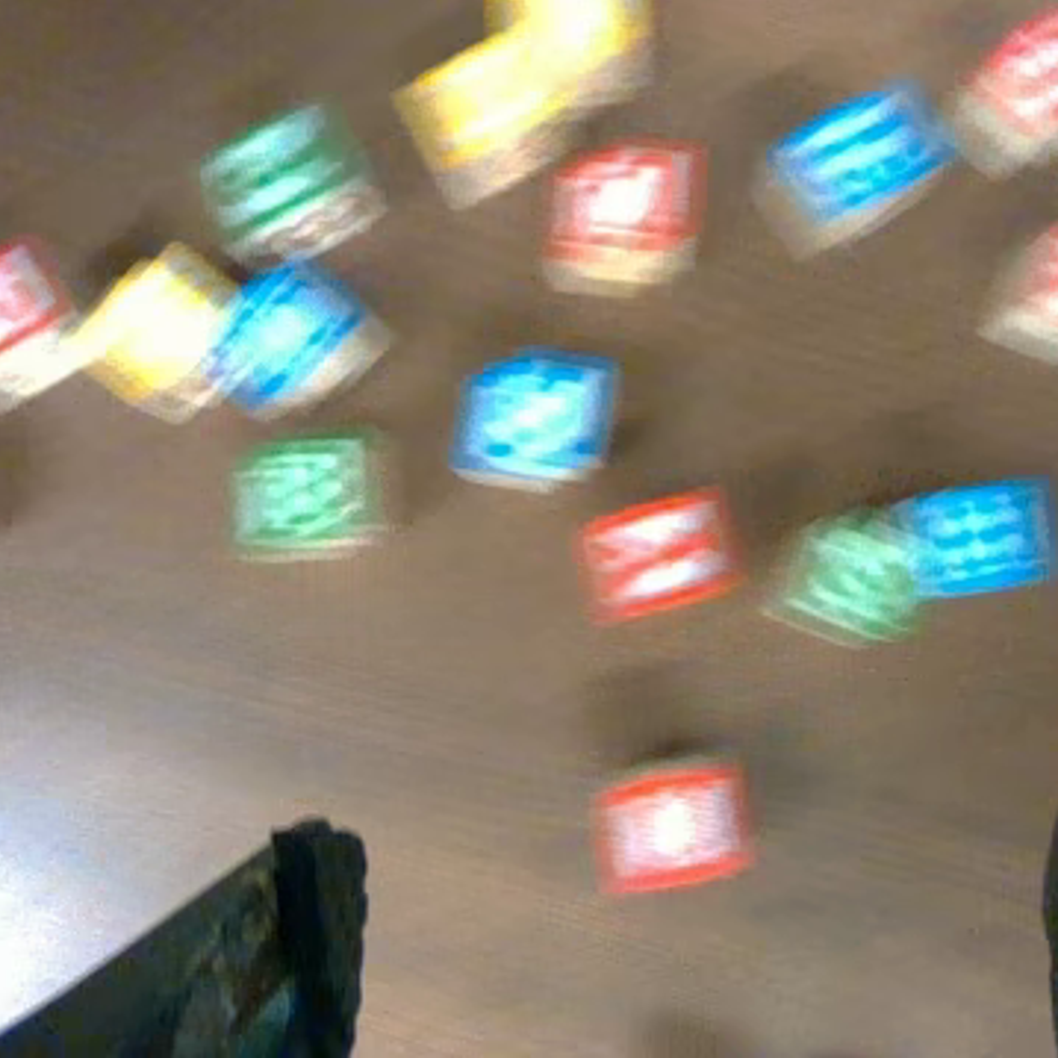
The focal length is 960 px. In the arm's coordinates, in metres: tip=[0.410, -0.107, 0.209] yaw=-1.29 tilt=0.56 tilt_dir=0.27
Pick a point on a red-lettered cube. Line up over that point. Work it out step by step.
Red-lettered cube: at (667, 811)
Spot straight below the gripper: (664, 703)
Offset right in the picture ≈ 0.001 m
Offset up in the picture ≈ -0.029 m
Picture right, in the arm's axes = (cos(yaw), sin(yaw)) = (cos(-1.29), sin(-1.29)) = (0.277, -0.961)
Picture up, in the arm's axes = (-sin(yaw), cos(yaw)) = (0.961, 0.277)
Move = offset right · picture right + offset up · picture up = 0.001 · (0.277, -0.961) + (-0.029) · (0.961, 0.277) = (-0.028, -0.009) m
New position = tip + move = (0.410, -0.107) + (-0.028, -0.009) = (0.382, -0.116) m
Length of the move = √((-0.028)² + (-0.009)²) = 0.029 m
Lined up to begin with (within 0.02 m)? 0.029 ≥ 0.02, so no
